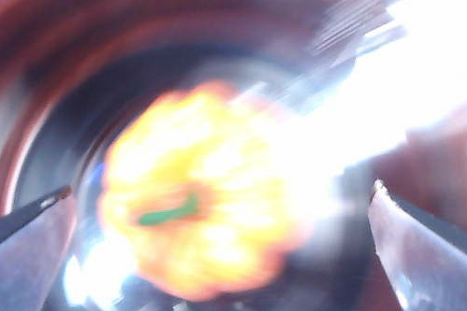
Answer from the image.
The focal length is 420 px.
claw tip to the orange pumpkin near [198, 212] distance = 0.02 meters
